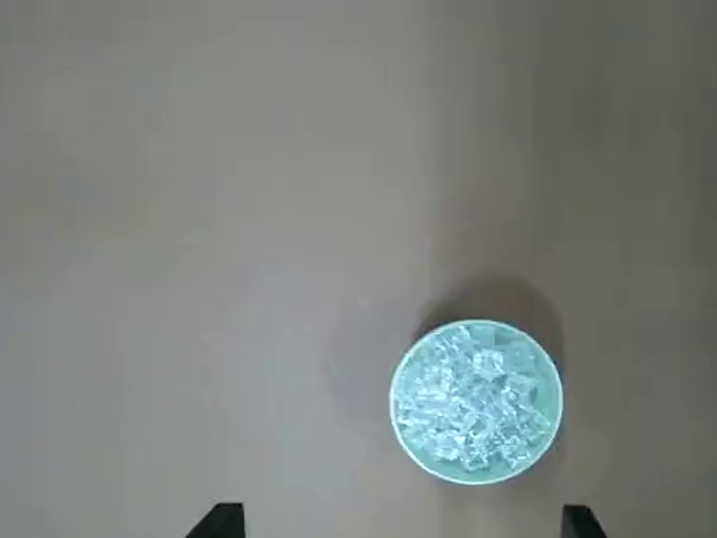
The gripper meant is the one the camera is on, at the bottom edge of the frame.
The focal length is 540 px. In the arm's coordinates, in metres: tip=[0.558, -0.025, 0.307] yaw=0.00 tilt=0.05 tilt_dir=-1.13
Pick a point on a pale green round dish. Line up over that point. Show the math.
Pale green round dish: at (545, 400)
Spot straight below the gripper: (422, 345)
Offset right in the image ≈ 0.098 m
Offset up in the image ≈ -0.046 m
Image right, in the arm's axes = (cos(yaw), sin(yaw)) = (cos(0.00), sin(0.00)) = (1.000, 0.000)
Image up, in the arm's axes = (-sin(yaw), cos(yaw)) = (0.000, 1.000)
Move = offset right × image right + offset up × image up = 0.098 × (1.000, 0.000) + (-0.046) × (0.000, 1.000) = (0.098, -0.046) m
New position = tip + move = (0.558, -0.025) + (0.098, -0.046) = (0.656, -0.071) m
Distance to move = √(0.098² + (-0.046)²) = 0.108 m
Lined up to begin with (within 0.02 m)? 0.108 ≥ 0.02, so no
